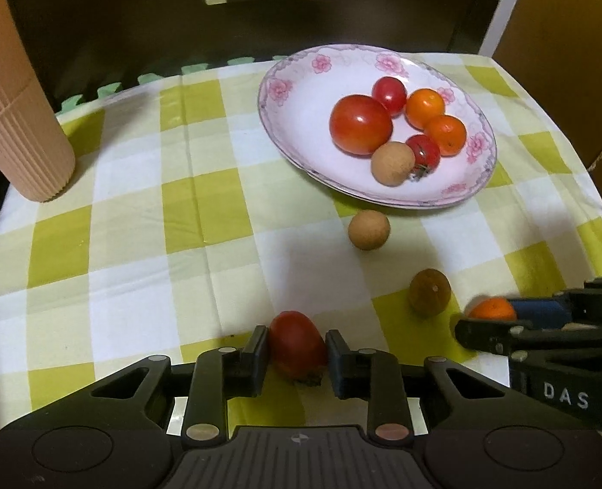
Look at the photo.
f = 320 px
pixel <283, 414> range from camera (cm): 15.0
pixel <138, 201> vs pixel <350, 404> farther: pixel <138, 201>
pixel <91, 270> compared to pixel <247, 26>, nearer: pixel <91, 270>
